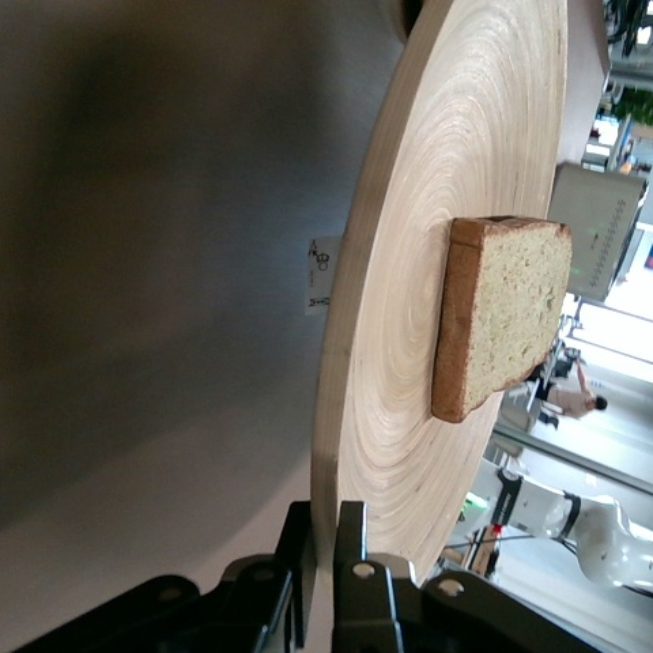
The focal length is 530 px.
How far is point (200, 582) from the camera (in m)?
0.282
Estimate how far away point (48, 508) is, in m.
0.171
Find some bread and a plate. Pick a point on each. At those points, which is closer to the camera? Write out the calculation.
Bread: at (498, 316), depth ≈ 26.9 cm
Plate: at (391, 313), depth ≈ 19.9 cm
Depths: 19.9 < 26.9
Closer: plate
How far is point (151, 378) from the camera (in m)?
0.197
